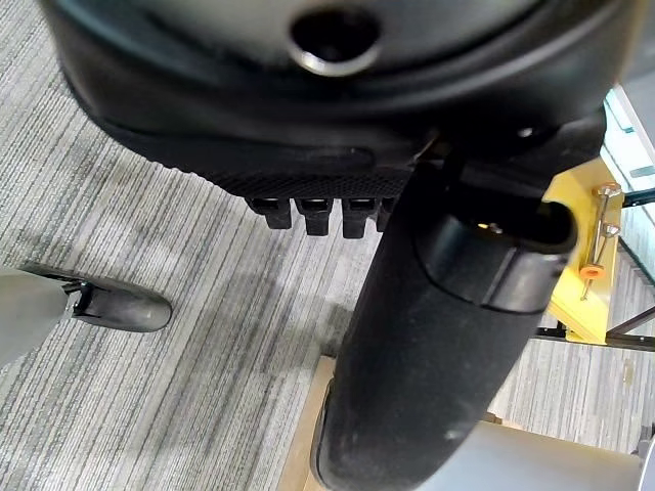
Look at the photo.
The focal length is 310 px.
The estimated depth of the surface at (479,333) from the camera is 2.5 inches.
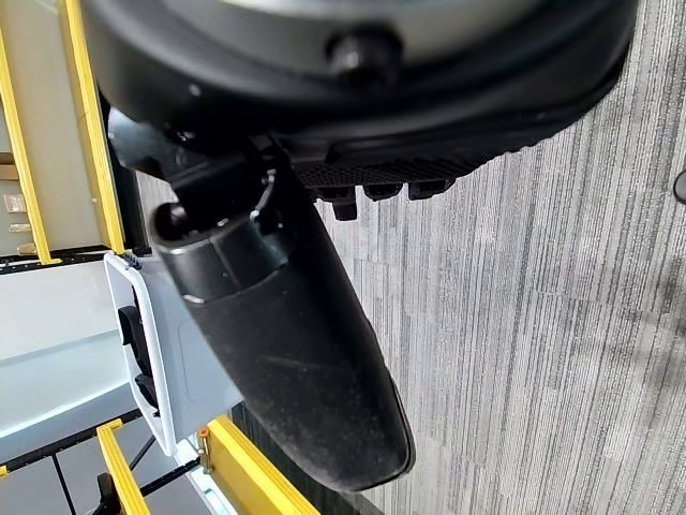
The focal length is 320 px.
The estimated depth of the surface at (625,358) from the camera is 20.7 inches.
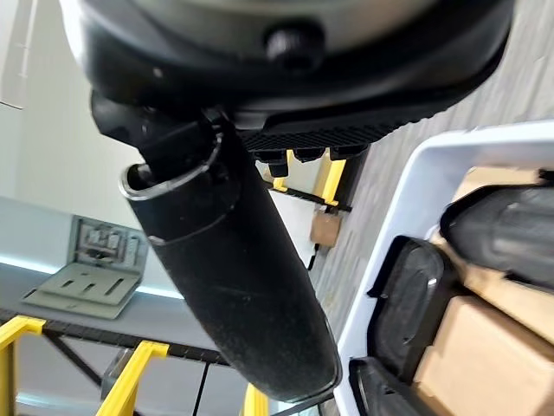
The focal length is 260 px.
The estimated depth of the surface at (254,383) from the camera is 3.0 inches.
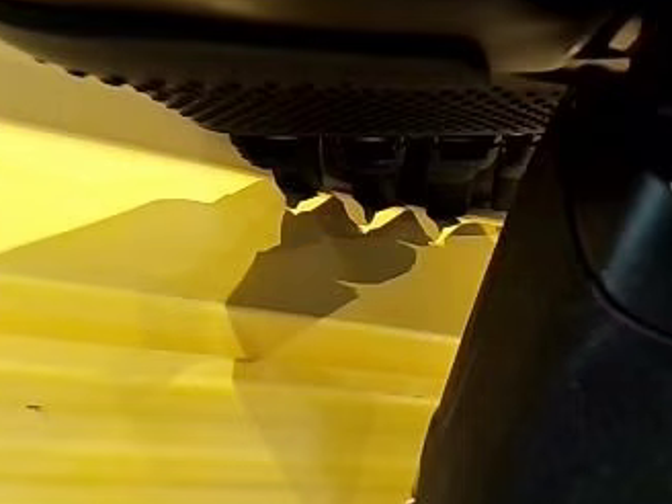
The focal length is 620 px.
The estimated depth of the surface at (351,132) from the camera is 3.6 inches.
